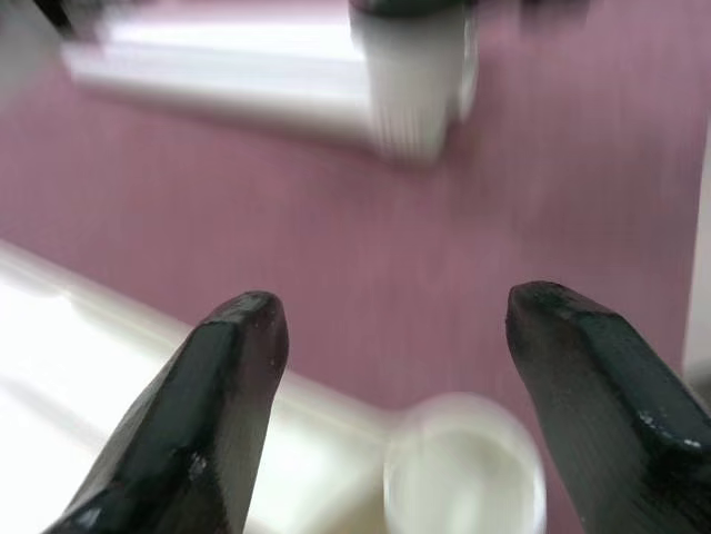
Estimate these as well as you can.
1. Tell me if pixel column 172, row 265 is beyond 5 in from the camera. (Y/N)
Y.
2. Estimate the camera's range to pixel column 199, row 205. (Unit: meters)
Approximately 0.300 m.
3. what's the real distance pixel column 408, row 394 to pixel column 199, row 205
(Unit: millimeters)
Approximately 190 mm.
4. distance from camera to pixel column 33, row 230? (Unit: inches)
Approximately 12.6 in.
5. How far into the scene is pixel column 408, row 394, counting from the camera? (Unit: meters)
Approximately 0.197 m.
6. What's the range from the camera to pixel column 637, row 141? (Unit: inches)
Approximately 10.1 in.
